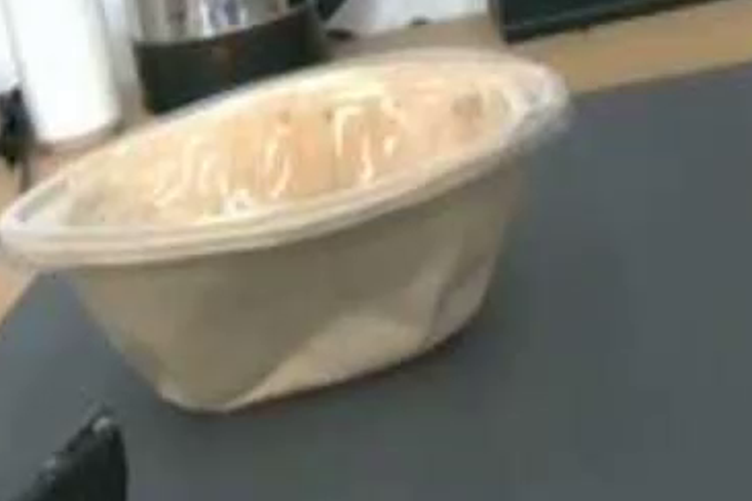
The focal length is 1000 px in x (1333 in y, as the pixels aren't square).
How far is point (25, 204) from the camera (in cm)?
37.1
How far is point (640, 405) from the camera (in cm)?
32.3
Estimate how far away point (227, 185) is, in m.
0.42
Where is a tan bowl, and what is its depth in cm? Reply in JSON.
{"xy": [296, 235], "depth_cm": 30.1}
